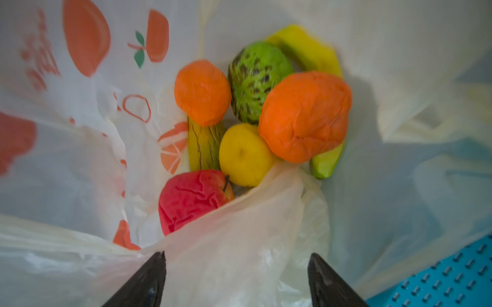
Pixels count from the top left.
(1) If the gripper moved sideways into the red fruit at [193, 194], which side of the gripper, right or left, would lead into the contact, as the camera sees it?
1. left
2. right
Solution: 1
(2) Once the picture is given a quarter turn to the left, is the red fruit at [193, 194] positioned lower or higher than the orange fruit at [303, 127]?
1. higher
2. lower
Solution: 2
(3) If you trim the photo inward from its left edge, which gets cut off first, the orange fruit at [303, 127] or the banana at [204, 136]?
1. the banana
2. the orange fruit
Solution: 1
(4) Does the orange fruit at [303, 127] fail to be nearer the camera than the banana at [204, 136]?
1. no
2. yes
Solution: 1
